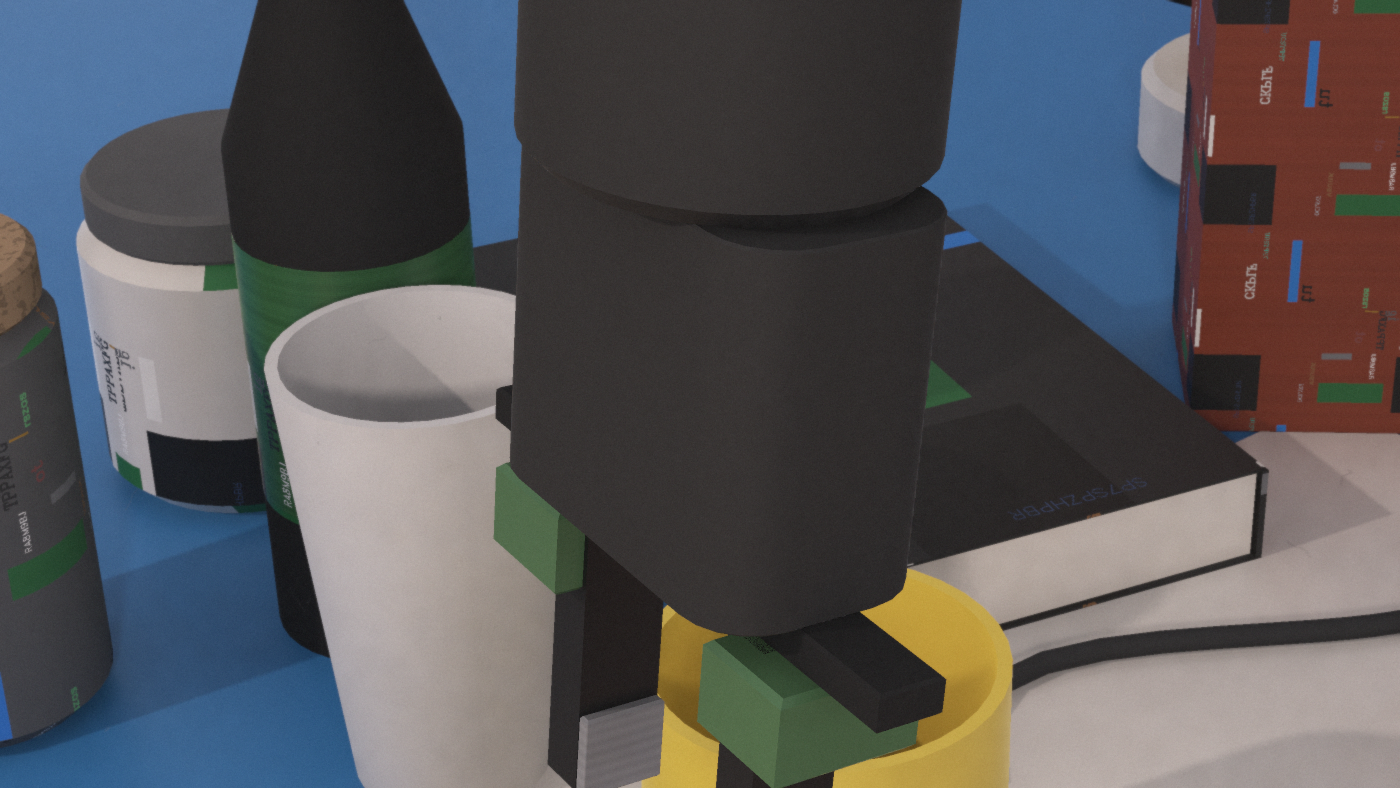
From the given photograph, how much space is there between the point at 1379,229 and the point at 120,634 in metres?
0.369

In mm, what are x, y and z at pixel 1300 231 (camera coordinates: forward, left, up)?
(763, -172, 46)

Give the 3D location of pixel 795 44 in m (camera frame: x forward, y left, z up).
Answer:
(0.317, -0.011, 0.042)

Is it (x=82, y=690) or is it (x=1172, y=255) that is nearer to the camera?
(x=82, y=690)

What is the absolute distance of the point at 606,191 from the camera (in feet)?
1.082

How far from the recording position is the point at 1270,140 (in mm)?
750

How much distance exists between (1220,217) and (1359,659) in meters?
0.141

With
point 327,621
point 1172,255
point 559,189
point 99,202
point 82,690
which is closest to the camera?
point 559,189

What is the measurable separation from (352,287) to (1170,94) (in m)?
0.389

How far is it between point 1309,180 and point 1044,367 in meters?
0.092

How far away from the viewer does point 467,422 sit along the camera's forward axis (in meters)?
0.584

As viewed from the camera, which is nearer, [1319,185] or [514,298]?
[514,298]

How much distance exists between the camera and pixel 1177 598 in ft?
2.359

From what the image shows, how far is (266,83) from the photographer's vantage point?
63.8 cm

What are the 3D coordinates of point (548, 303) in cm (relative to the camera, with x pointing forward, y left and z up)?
(36.6, 2.1, 1.2)

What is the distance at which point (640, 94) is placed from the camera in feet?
1.057

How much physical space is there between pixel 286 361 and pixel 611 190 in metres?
0.302

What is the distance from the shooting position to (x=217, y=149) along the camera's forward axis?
76.6 centimetres

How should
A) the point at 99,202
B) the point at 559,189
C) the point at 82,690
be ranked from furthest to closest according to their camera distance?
the point at 99,202 > the point at 82,690 > the point at 559,189

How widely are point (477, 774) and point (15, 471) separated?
0.132 m

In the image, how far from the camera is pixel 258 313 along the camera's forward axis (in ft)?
2.179

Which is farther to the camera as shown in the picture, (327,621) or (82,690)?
(82,690)

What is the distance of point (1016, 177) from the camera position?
0.961 m
